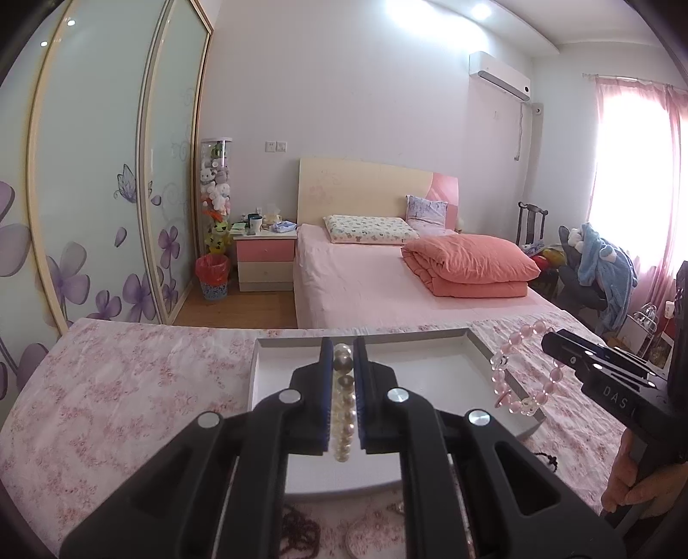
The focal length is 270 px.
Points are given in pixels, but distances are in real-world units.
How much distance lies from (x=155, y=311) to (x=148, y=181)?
0.76 m

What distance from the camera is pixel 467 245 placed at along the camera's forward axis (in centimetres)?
127.4

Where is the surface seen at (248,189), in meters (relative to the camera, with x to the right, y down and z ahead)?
(-0.768, -0.740, 1.972)

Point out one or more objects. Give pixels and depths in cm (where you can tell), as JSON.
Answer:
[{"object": "bed", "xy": [387, 284], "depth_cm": 130.5}, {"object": "white pearl bracelet", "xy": [343, 413]}, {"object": "shallow grey tray", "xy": [443, 366], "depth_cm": 35.1}]

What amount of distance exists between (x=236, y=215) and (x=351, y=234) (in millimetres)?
1009

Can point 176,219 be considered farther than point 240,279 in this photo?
No

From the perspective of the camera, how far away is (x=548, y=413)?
25.2 cm

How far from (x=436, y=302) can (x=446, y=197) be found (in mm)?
1481

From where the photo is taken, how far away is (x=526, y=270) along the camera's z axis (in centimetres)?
120.6

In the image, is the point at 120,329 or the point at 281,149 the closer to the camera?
the point at 120,329

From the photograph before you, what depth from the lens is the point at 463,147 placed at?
216.6cm

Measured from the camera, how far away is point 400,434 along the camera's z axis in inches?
2.59

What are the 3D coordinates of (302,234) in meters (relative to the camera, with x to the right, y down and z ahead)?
(-0.288, -0.332, 1.874)

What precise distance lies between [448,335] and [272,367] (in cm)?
26.7

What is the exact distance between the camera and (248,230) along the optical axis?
1.85 meters

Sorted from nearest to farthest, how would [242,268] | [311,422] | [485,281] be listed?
1. [311,422]
2. [485,281]
3. [242,268]

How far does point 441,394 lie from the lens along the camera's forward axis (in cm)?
30.2

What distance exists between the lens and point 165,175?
1288 mm
